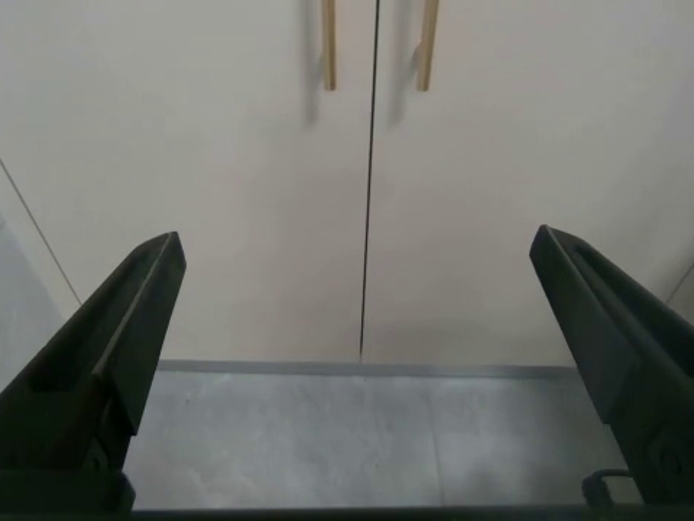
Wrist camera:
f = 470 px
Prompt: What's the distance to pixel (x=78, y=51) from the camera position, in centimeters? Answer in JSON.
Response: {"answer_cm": 39.5}

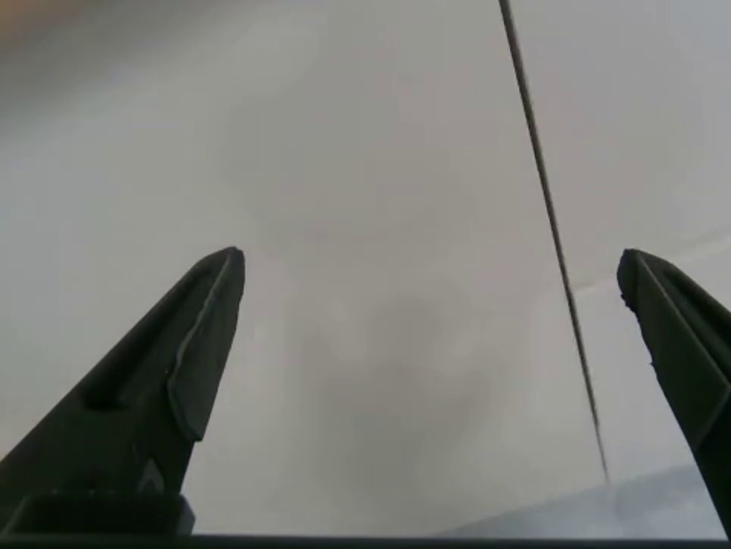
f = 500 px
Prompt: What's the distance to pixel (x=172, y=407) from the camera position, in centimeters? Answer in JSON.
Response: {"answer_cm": 9.8}

